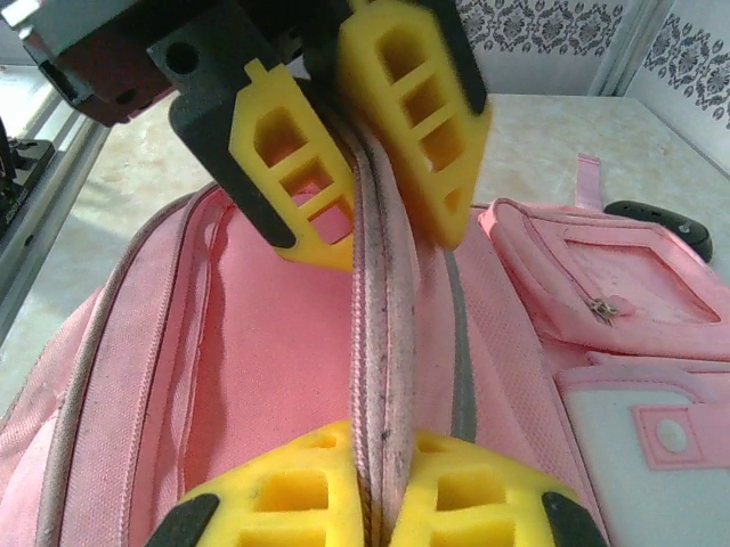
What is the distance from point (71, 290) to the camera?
1.098 feet

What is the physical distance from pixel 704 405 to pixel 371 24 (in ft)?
0.669

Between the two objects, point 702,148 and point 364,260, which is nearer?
point 364,260

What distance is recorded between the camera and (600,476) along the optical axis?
0.169 metres

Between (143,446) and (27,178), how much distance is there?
1.268ft

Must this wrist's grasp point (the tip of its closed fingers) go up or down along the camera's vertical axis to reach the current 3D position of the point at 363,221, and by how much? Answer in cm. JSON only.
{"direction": "up", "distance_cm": 4.6}

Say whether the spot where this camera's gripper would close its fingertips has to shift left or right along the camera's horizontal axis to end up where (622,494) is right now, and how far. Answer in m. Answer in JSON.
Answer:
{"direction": "right", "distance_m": 0.095}

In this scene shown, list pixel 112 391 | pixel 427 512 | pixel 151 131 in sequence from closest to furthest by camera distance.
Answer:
pixel 427 512 → pixel 112 391 → pixel 151 131

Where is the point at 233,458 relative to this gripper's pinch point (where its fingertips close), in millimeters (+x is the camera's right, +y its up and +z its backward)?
(-42, -21, -47)

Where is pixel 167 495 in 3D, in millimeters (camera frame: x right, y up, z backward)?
(-58, -64, -130)

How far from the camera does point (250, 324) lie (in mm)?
171

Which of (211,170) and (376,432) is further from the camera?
(211,170)

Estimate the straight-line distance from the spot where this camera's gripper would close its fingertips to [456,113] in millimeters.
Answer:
79

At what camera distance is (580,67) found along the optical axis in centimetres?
68.9

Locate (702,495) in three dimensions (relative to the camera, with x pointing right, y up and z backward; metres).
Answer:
(0.125, -0.081, -0.165)

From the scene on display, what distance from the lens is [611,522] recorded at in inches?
6.28

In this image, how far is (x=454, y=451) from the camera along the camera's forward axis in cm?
7.6

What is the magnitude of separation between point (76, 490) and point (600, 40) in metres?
0.806

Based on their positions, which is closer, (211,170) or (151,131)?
(211,170)

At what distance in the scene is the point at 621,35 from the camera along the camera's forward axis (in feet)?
2.143

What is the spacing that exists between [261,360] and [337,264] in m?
0.068

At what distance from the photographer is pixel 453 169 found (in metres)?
0.112

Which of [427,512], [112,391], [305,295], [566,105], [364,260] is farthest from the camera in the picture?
[566,105]

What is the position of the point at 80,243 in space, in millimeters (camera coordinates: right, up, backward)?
(-235, 29, -367)

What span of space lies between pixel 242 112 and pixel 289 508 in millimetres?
75

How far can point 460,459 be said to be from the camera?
74 mm

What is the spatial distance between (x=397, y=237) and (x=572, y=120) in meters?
0.611
